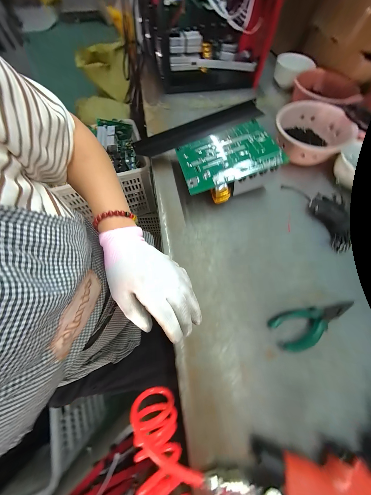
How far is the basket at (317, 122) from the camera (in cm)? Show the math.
Edge pixels: (277, 133), (357, 133)
Physical size across the line of sight ≈ 21.0 cm
Size in pixels = 357 − 277 = 80 px
Focal length ≈ 160 px
Depth = focal length × physical size / size in pixels = 160 × 21.0 / 80 = 42.0 cm
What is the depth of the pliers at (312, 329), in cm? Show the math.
Edge pixels: (268, 319), (352, 305)
Physical size across the line of sight ≈ 14.0 cm
Size in pixels = √((352 − 268)² + (319 − 305)²) = 85 px
Depth = focal length × physical size / size in pixels = 160 × 14.0 / 85 = 26.4 cm
